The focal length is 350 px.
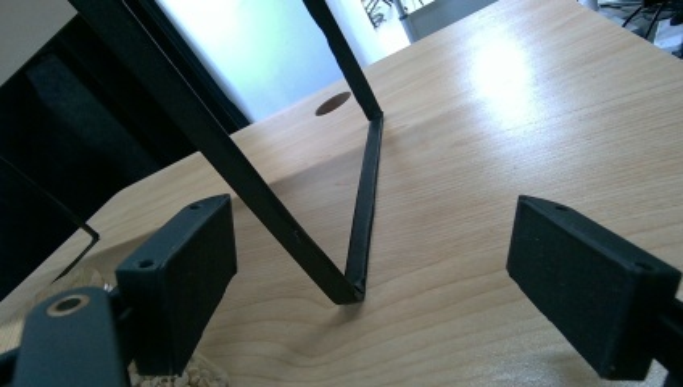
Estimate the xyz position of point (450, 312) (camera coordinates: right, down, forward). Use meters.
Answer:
(0.044, 0.048, 0.140)

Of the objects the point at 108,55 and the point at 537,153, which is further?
the point at 108,55

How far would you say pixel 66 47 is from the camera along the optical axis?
4.343ft

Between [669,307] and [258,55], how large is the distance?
6.265ft

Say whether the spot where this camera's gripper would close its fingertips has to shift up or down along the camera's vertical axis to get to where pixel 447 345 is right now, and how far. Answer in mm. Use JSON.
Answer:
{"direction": "down", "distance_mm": 51}

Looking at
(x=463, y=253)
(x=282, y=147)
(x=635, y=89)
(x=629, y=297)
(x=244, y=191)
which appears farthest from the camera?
(x=282, y=147)

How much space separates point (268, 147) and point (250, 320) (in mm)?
261

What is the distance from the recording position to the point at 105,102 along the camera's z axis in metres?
1.431

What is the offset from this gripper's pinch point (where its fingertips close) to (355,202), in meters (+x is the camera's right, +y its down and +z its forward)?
(0.001, 0.000, 0.122)

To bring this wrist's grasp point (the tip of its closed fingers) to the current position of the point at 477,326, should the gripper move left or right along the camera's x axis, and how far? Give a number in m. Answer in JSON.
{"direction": "right", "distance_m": 0.042}

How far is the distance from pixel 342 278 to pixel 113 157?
5.519 feet

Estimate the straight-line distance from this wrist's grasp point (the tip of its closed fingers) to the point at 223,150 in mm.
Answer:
53

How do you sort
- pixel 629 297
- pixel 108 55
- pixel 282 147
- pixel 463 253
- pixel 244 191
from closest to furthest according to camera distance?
pixel 629 297 → pixel 244 191 → pixel 463 253 → pixel 282 147 → pixel 108 55

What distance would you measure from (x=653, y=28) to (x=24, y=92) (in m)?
2.357

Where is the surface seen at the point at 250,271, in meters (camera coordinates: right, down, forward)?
(-0.060, 0.053, 0.235)

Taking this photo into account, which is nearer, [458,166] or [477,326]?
[477,326]

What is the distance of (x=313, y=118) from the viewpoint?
16.56 inches

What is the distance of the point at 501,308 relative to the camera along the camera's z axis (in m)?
0.130

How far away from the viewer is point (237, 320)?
20.3 cm

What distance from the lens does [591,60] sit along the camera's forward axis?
221mm

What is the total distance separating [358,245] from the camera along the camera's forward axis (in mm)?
194

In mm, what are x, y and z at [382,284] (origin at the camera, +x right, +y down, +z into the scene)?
(20, 44, 169)

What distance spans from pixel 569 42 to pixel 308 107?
0.301 meters

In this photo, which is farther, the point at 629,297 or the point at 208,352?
the point at 208,352

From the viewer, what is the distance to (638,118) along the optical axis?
16.7 cm

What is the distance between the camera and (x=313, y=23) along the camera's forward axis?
1.654 m
